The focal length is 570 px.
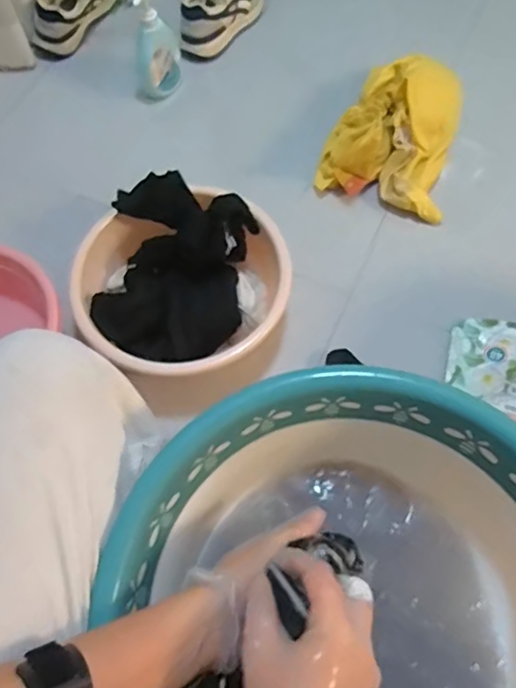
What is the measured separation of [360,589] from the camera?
394 mm

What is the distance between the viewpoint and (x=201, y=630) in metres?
0.388

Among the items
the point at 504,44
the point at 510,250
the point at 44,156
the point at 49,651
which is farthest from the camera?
the point at 510,250

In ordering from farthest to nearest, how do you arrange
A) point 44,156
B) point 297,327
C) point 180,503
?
point 44,156 > point 297,327 > point 180,503

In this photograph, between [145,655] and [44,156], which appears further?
[44,156]

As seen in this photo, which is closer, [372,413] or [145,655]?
[145,655]

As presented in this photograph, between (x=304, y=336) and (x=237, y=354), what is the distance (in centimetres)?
18.2

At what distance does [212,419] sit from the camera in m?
0.457

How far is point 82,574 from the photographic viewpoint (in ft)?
1.302

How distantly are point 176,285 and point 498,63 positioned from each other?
1.711 meters

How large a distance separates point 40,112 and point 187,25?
346 mm

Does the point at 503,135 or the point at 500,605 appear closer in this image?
the point at 500,605

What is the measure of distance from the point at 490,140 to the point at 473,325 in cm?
150.7

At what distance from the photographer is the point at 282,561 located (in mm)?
406

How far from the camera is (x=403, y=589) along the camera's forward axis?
514 mm

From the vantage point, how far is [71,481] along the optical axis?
1.268 feet

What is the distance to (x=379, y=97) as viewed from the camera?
1035 millimetres

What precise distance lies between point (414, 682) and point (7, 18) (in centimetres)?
130.0

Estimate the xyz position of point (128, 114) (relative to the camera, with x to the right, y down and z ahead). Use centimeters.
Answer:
(-25.7, -45.4, 111.0)

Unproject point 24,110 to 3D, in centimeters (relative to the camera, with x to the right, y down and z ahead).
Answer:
(-47.3, -47.3, 112.8)

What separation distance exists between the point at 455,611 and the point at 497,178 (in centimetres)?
196.5

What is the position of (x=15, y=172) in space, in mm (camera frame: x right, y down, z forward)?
(-472, -334, 1090)

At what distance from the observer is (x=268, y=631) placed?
0.357 meters
